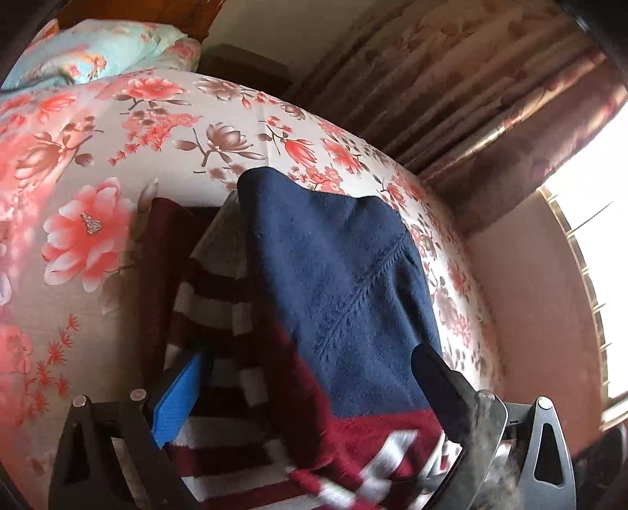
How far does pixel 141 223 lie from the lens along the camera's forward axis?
5.21 inches

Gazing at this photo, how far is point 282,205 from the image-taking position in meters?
0.139

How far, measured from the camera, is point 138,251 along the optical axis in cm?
12.5

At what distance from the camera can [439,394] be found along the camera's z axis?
0.264ft

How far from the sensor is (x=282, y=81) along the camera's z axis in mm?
1014

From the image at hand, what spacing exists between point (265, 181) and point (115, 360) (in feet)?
0.447

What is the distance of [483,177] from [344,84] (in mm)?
839

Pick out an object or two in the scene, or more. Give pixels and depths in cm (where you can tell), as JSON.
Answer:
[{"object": "striped sweater", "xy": [345, 298], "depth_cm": 14.4}, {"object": "floral bed", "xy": [118, 157]}]

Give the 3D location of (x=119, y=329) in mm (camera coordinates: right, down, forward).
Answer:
(-108, 32, 101)

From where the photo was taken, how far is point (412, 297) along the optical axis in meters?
0.177

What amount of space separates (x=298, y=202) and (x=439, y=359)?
12.3cm

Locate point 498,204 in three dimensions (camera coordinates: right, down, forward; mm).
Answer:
(531, -196, 516)

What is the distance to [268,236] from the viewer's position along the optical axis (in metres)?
0.120

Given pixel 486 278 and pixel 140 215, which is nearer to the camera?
pixel 140 215

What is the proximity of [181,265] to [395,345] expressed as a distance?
14.4cm

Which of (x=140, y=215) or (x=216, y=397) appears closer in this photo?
(x=216, y=397)

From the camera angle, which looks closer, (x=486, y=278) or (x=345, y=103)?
(x=486, y=278)

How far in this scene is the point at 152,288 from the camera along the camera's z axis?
0.370ft
